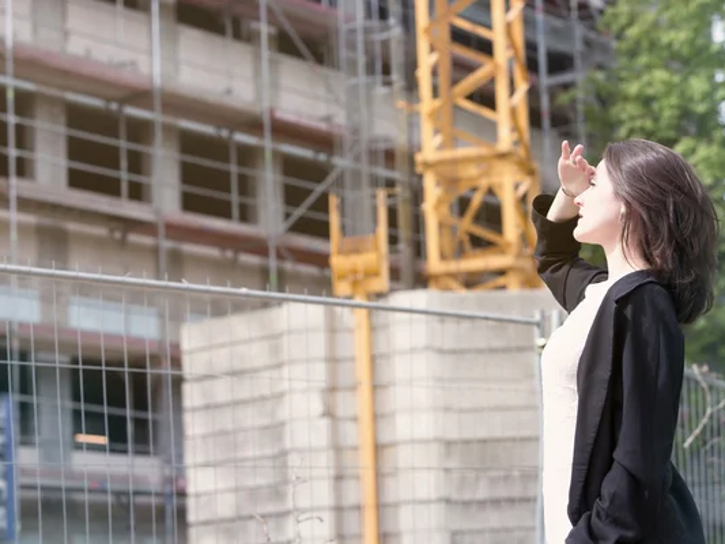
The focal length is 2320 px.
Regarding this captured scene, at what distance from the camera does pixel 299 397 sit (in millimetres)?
10257

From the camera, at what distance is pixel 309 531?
12898 millimetres

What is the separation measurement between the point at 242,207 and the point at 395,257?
243cm

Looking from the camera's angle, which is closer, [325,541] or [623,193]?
[623,193]

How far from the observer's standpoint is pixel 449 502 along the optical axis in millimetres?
9247

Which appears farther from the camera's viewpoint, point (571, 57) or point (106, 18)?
point (571, 57)

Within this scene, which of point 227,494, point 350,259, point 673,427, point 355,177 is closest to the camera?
point 673,427

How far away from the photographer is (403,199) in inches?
1355

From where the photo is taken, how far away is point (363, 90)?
32910mm

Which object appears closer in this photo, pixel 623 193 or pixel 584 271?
pixel 623 193

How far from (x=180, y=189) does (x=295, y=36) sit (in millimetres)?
3576

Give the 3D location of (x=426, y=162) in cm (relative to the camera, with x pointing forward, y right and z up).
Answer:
(3065, 84, 145)

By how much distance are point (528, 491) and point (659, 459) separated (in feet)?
22.2

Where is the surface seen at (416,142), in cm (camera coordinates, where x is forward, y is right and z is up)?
(3531, 83, 198)

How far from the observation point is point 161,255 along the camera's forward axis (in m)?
29.1

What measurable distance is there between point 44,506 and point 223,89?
30.2 ft

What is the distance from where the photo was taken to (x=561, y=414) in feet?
11.6

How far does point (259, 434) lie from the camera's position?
895cm

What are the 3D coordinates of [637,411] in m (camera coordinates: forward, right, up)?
(3.28, 0.39, -0.20)

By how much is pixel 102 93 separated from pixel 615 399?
26176 millimetres

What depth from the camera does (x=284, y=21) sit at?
3245 centimetres

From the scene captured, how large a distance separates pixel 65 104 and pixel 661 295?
86.7ft

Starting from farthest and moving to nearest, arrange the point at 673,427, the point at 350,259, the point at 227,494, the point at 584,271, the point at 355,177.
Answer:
1. the point at 355,177
2. the point at 350,259
3. the point at 227,494
4. the point at 584,271
5. the point at 673,427
